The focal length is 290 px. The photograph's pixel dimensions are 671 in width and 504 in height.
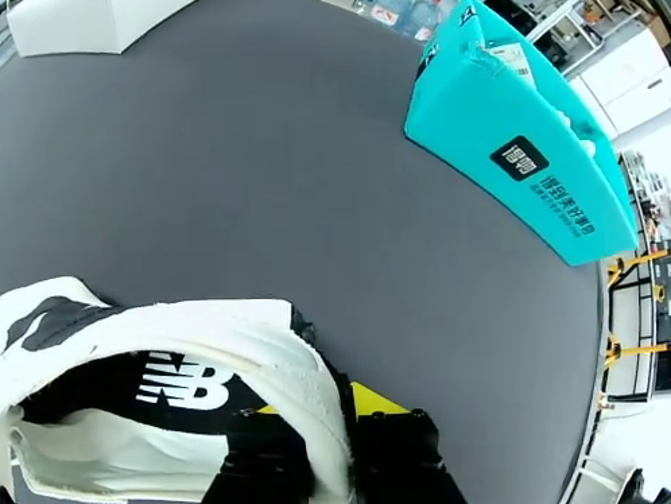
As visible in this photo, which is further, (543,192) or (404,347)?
(543,192)

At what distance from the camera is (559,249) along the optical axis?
36.6 cm

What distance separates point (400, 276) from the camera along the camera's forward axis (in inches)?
10.29

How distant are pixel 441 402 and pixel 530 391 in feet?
0.565

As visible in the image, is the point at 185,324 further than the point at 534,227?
No

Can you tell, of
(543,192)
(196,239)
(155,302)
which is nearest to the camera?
(155,302)

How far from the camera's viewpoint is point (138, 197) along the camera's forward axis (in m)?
0.204

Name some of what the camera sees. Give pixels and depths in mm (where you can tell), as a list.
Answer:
- shoebox (524,138): 240 mm
- shoe (155,355)

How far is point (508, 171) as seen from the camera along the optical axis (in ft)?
0.958

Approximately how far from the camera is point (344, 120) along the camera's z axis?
294 mm

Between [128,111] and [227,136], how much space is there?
0.427 ft

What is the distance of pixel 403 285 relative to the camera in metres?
0.260

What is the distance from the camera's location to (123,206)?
19.8cm

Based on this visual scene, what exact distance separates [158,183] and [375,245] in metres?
0.209

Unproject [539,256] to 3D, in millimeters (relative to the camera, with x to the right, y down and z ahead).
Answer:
(312, -1, 353)

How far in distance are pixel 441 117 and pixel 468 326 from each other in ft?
0.748

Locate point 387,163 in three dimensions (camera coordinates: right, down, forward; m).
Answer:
(0.056, -0.097, 0.295)

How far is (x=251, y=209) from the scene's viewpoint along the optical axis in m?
0.234
